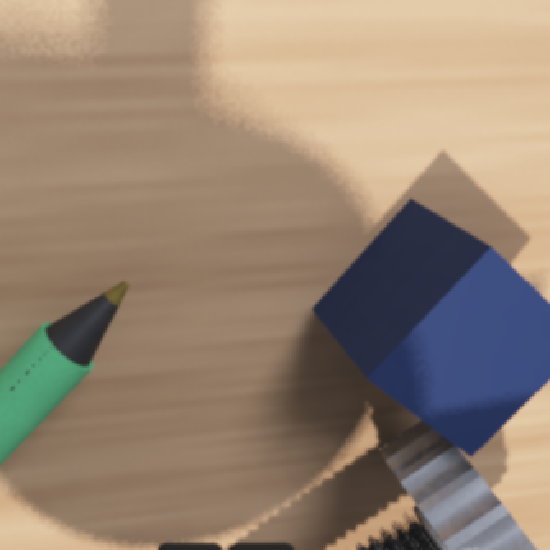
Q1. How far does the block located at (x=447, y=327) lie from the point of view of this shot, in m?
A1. 0.11 m

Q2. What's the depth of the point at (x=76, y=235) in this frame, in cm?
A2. 11 cm

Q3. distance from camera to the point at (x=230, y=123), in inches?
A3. 4 in

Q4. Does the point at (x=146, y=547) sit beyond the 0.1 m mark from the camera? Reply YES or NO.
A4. YES

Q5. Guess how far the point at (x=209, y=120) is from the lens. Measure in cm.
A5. 11 cm

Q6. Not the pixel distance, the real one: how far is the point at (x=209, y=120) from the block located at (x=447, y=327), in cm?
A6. 5 cm

